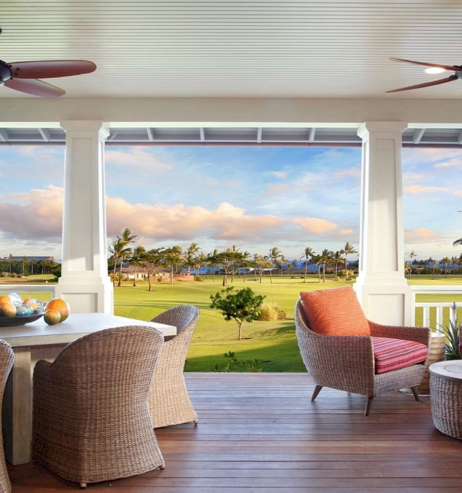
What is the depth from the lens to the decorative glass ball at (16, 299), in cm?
326.6
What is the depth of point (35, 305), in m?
3.252
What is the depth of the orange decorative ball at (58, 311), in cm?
330.7
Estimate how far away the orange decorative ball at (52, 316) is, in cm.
319.1
